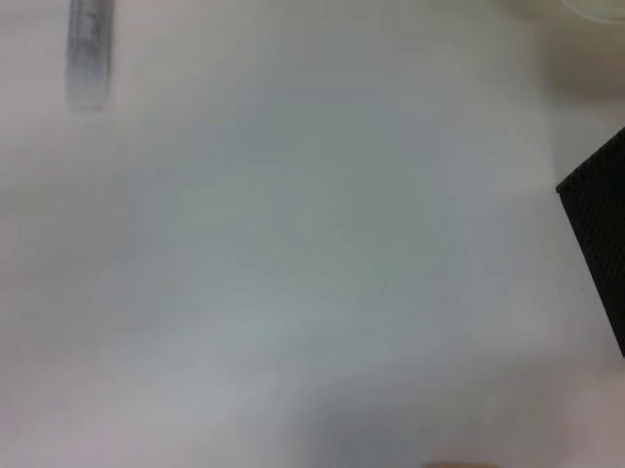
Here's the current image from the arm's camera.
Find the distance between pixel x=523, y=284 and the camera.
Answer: 216 mm
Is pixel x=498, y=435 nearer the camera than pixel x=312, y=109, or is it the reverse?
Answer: pixel x=498, y=435
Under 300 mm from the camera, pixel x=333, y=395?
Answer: yes
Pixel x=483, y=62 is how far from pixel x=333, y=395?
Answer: 150 mm
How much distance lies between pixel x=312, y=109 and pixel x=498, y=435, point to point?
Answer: 137 mm
